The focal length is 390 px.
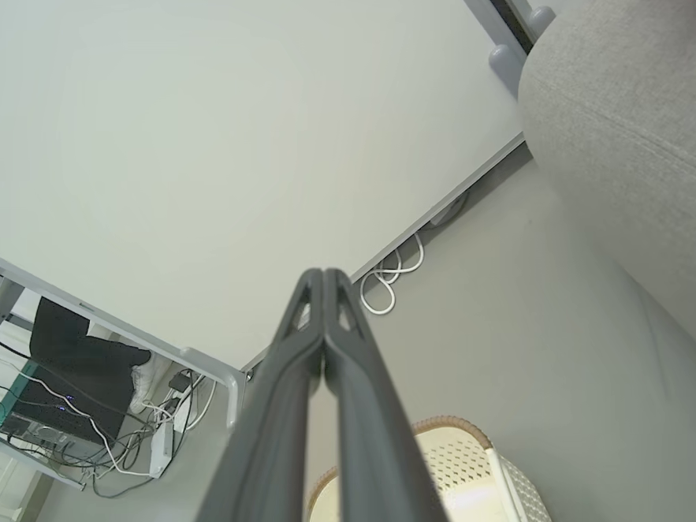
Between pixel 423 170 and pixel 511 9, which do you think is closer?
pixel 511 9

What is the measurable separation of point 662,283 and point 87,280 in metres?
0.975

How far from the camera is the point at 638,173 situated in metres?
0.253

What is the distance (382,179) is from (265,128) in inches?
9.71

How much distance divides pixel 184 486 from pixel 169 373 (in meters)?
0.806

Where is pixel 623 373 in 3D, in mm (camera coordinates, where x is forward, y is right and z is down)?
(487, 341, 139)

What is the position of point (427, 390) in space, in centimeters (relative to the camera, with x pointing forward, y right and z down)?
(68.1, 13.7, 22.7)

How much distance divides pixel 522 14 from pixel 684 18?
470 millimetres

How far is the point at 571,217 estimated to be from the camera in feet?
2.197

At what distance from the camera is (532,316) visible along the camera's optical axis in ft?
2.027

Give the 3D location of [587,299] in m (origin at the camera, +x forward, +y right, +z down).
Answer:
(0.572, 0.346, 0.055)

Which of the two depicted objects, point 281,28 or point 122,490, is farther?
point 122,490

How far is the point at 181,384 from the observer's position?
1.425 metres

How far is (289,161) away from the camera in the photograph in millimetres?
725

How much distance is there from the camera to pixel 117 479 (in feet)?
4.888

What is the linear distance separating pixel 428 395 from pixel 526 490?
11.03 inches

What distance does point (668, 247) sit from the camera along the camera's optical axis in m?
0.249

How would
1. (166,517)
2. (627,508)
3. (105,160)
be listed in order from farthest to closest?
(166,517)
(105,160)
(627,508)

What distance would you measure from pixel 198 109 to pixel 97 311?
1.861 ft

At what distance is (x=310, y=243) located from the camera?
84.0 cm

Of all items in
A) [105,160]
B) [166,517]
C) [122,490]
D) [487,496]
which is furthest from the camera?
[122,490]

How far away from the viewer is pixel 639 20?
27.5cm

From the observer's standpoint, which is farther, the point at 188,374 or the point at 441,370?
the point at 188,374
